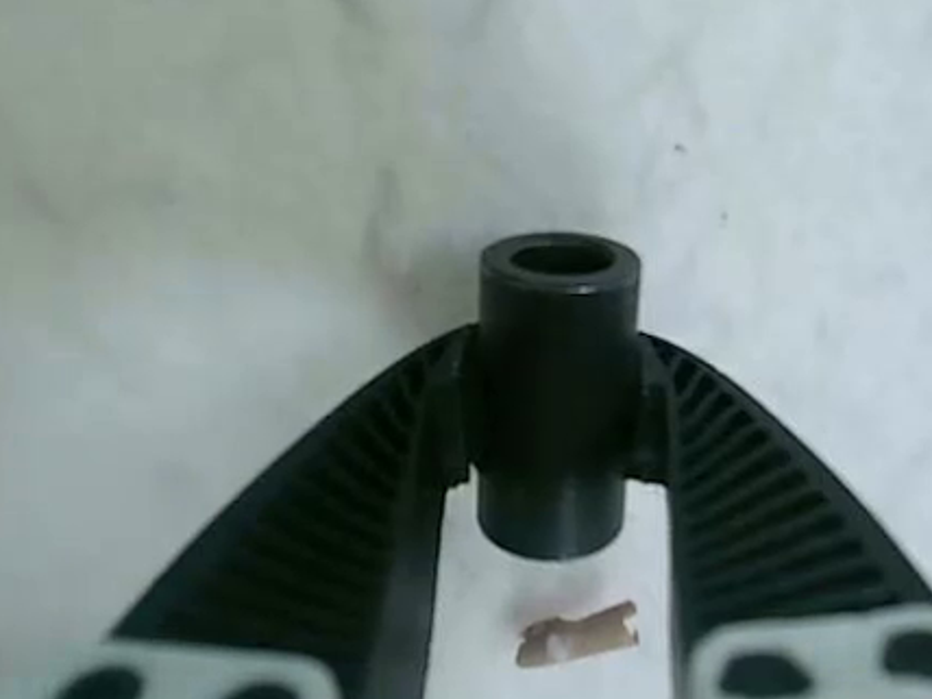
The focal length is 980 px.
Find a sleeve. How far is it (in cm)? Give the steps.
Location: (558, 386)
Edges: (555, 231), (555, 560)
Size in pixels = 560 - 231 = 329 px
Actual size ≈ 4.1 cm
Depth = focal length * actual size / size in pixels = 980 * 4.1 / 329 = 12.2 cm
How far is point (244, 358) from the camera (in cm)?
14.1
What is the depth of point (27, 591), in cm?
15.2
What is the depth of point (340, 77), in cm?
13.0
